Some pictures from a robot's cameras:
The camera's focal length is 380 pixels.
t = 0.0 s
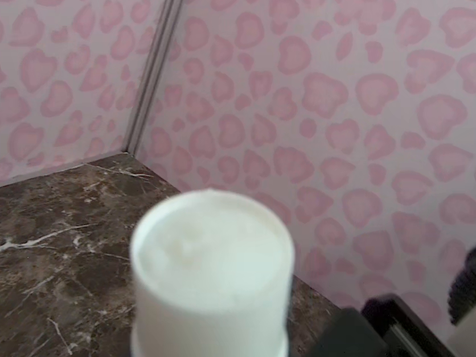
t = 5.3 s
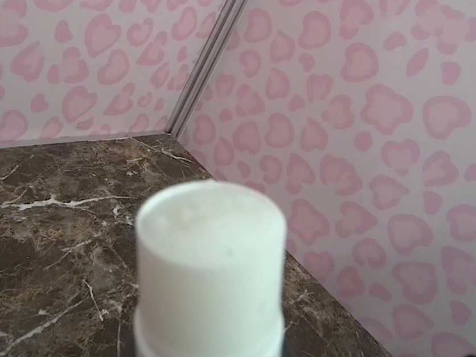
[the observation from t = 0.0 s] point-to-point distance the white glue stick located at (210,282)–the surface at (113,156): 861 mm
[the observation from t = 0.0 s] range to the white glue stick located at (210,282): 54 mm
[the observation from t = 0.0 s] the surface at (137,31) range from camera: 782 mm
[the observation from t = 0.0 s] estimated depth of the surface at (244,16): 777 mm
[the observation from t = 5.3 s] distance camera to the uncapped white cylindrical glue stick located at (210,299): 56 mm
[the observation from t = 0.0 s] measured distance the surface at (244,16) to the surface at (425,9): 336 mm
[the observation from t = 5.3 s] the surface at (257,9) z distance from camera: 811 mm
